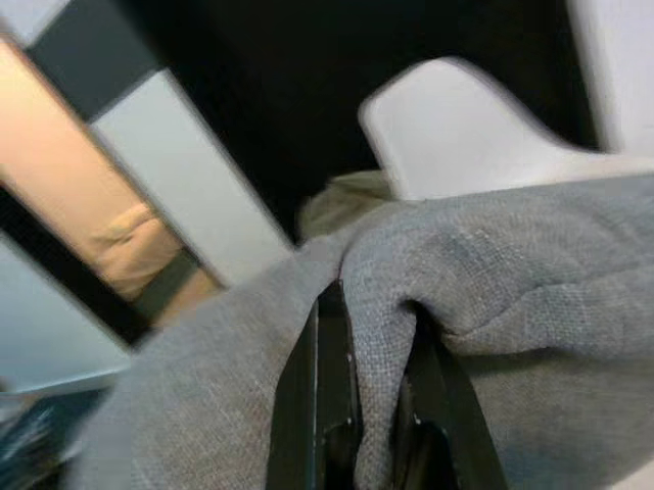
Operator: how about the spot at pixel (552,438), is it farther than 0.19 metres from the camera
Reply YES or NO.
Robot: NO
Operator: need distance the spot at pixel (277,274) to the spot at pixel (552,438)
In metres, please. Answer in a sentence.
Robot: As the crow flies, the spot at pixel (277,274) to the spot at pixel (552,438) is 0.086 metres.
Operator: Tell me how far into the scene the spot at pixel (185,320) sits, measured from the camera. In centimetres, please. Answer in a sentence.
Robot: The depth of the spot at pixel (185,320) is 12.3 centimetres.
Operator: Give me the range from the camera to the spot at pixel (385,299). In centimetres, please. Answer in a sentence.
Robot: Seen from the camera, the spot at pixel (385,299) lies at a depth of 7.6 centimetres.
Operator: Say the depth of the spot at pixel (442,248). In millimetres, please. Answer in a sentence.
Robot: The spot at pixel (442,248) lies at roughly 82 millimetres from the camera.
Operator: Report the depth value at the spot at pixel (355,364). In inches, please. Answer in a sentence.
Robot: Looking through the camera, the spot at pixel (355,364) is about 2.8 inches away.
